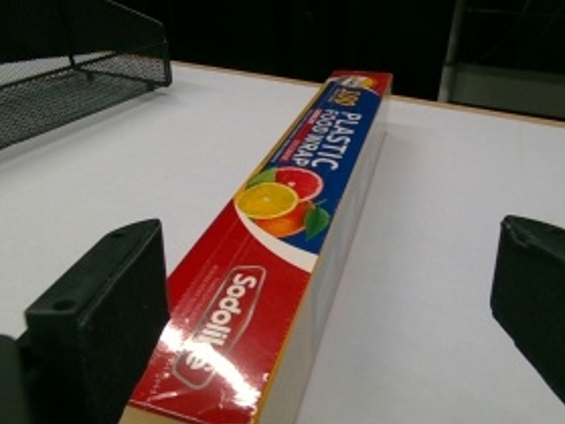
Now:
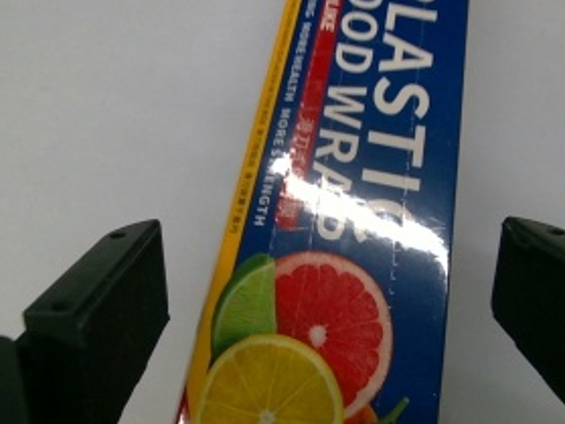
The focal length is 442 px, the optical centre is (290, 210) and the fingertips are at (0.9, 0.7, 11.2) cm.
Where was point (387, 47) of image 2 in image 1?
[335, 128]
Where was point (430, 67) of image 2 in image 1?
[352, 134]
